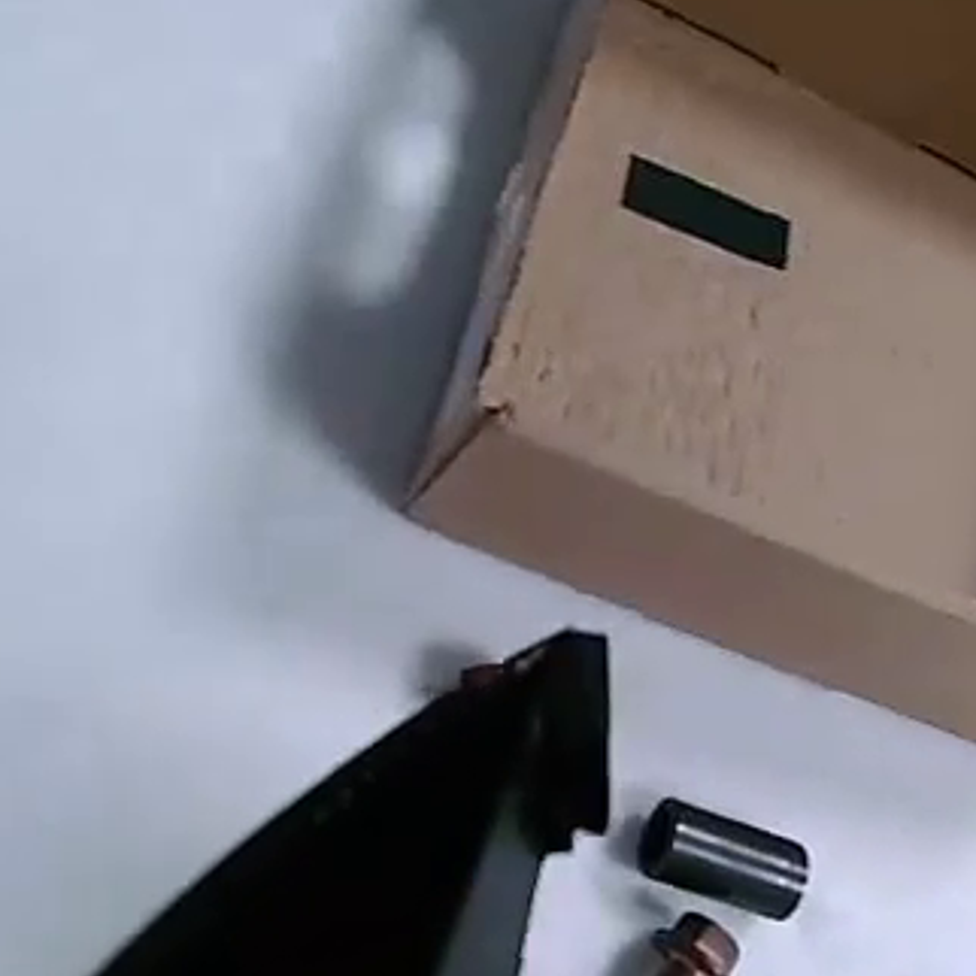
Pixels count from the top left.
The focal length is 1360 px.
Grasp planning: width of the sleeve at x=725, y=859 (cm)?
1.6 centimetres
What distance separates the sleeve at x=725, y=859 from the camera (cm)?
29.3 centimetres
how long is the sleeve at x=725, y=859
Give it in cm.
3.7 centimetres
